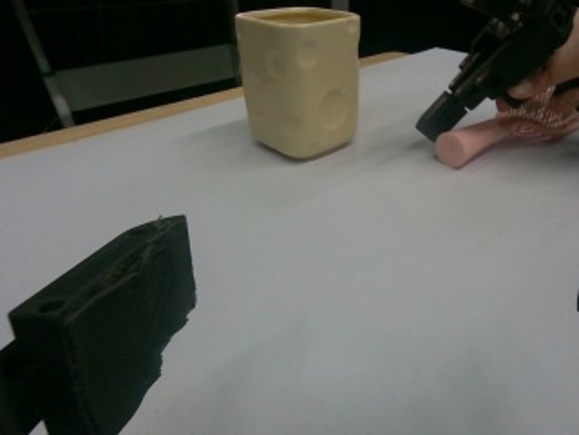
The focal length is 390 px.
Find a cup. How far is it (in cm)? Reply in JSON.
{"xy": [297, 40], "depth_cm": 28.3}
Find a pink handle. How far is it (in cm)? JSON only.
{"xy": [462, 142], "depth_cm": 32.6}
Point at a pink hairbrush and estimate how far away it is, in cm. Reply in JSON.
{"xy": [531, 122], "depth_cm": 37.7}
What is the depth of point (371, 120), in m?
0.427
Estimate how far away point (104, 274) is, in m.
0.063
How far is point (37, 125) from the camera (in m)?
1.511
